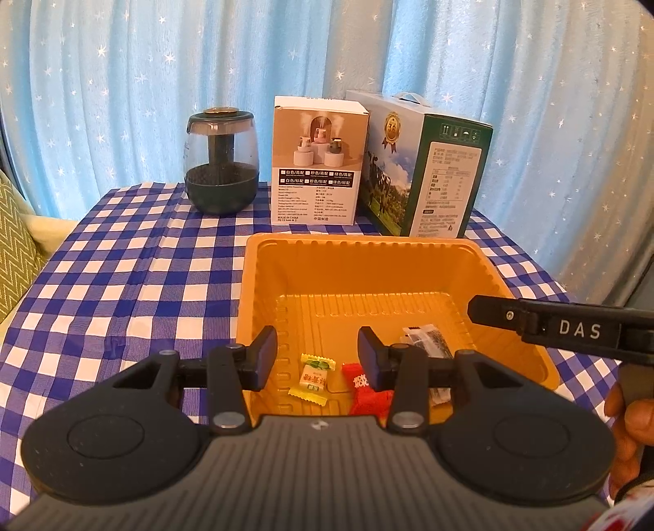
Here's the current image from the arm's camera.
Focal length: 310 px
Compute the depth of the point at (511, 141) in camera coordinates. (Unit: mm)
644 mm
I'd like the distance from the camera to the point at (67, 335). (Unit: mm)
245 mm
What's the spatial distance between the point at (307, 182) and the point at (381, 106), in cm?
16 cm
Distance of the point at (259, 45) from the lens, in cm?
56 cm
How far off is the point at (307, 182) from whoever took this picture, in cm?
44 cm
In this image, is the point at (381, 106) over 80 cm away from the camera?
no
